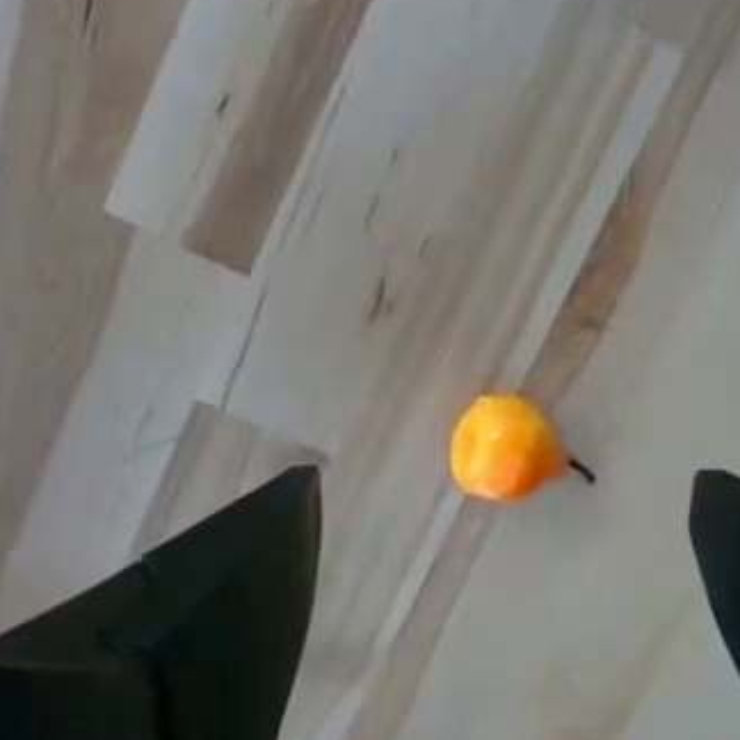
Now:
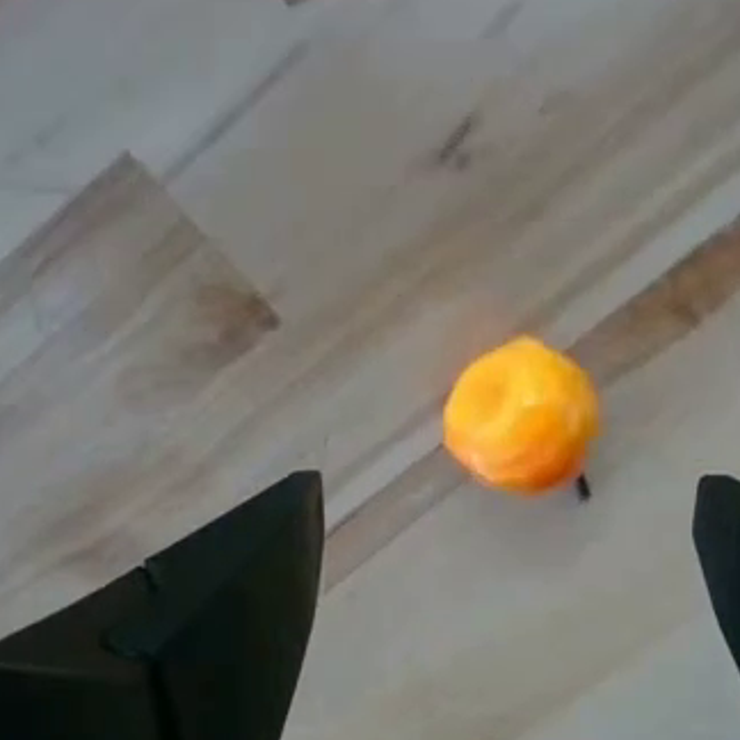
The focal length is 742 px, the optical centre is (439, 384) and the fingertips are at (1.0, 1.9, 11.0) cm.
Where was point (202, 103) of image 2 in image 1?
[224, 352]
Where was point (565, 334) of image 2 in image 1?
[513, 378]
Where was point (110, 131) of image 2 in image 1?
[182, 392]
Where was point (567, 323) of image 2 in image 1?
[512, 370]
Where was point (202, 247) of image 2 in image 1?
[261, 433]
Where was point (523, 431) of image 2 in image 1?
[497, 456]
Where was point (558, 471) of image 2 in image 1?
[533, 472]
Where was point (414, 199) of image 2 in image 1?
[370, 346]
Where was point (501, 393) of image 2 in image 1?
[473, 438]
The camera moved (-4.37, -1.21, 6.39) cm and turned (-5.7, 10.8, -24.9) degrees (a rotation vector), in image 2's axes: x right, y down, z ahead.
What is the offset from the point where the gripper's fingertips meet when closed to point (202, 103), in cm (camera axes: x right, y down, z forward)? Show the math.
In image 1: (224, 352)
Lens distortion: small
Without the rotation = (224, 352) rotated by (5.7, -10.8, 24.9) degrees = (116, 147)
Parallax in x = 116 - 202 = -86 px
Pixels from centre = 116 - 439 = -323 px
Depth = (focal length * move right - pixels from centre * move ahead) / parallax = (742 * (-4.37) - (-323) * 6.39) / (-86) = (-3242.54 - (-2063.97)) / (-86) = -1178.57 / (-86) = 13.7 cm
Right of the camera = (x - centre x) * depth / focal length = (202 - 439) * 13.7 / 742 = -4.4 cm
Down from the camera = (y - centre y) * depth / focal length = (103 - 384) * 13.7 / 742 = -5.2 cm
From the fingertips = (right, down, depth) - fingertips = (-4.4, -5.2, 13.7) - (1.0, 1.9, 11.0) = (-5.4, -7.1, 2.7) cm
Between the fingers? no
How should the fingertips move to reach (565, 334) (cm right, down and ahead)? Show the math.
In image 1: (513, 378)
Lens distortion: small
Without the rotation = (513, 378) rotated by (5.7, -10.8, 24.9) degrees = (389, 308)
Parallax in x = 389 - 565 = -176 px
Pixels from centre = 389 - 439 = -50 px
Depth = (focal length * move right - pixels from centre * move ahead) / parallax = (742 * (-4.37) - (-50) * 6.39) / (-176) = (-3242.54 - (-319.5)) / (-176) = -2923.04 / (-176) = 16.6 cm
Right of the camera = (x - centre x) * depth / focal length = (565 - 439) * 16.6 / 742 = 2.8 cm
Down from the camera = (y - centre y) * depth / focal length = (334 - 384) * 16.6 / 742 = -1.1 cm
From the fingertips = (right, down, depth) - fingertips = (2.8, -1.1, 16.6) - (1.0, 1.9, 11.0) = (1.8, -3.0, 5.6) cm
Between the fingers? no
